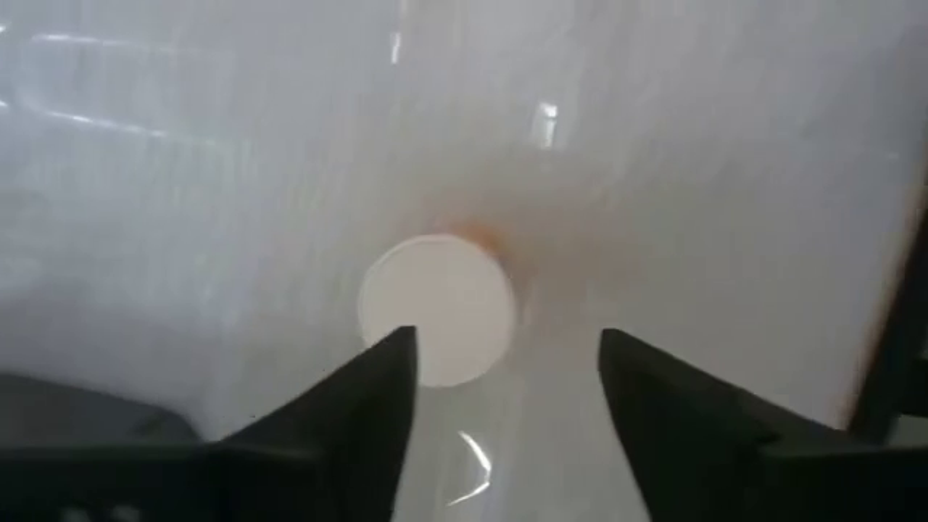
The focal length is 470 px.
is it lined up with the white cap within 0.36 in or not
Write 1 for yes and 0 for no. 0
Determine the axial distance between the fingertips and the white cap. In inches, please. 1.5 in in the pointing direction.
